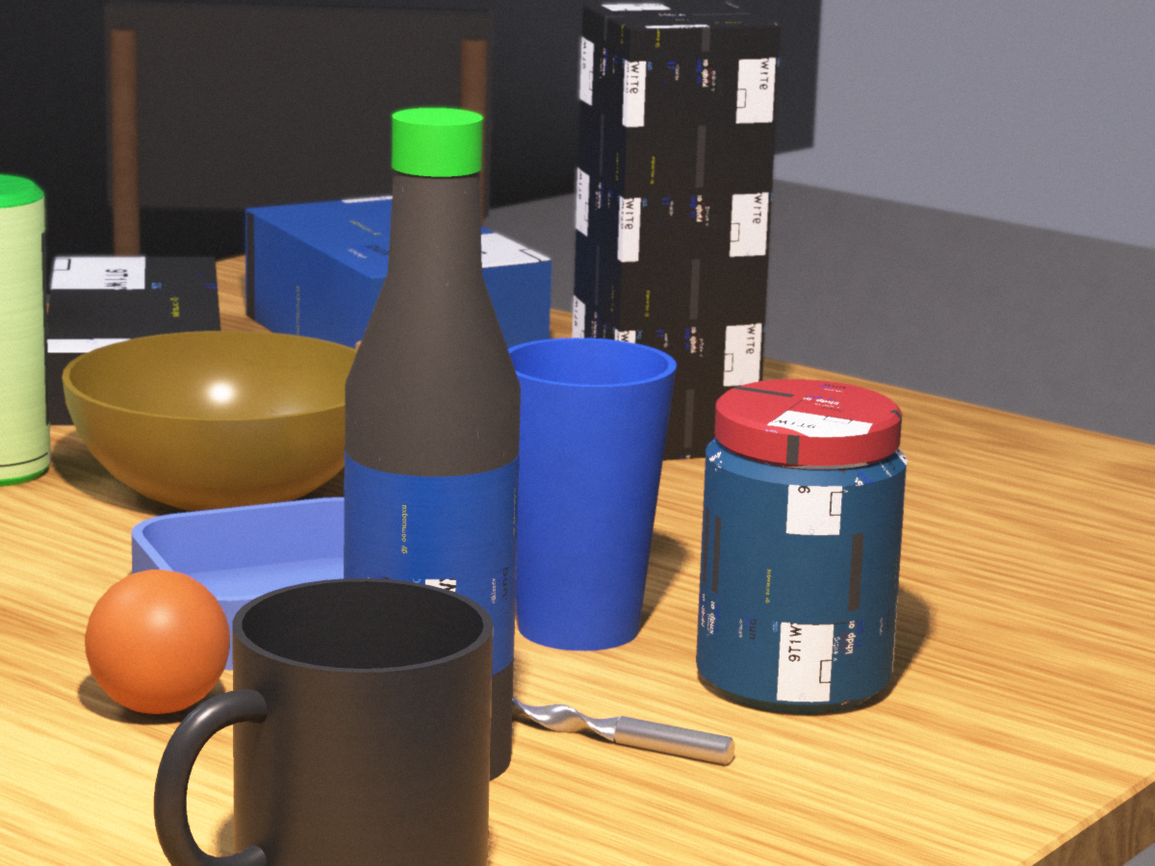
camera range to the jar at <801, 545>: 1.04m
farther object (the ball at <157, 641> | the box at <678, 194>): The box
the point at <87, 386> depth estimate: 1.30m
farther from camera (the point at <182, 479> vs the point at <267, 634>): The point at <182, 479>
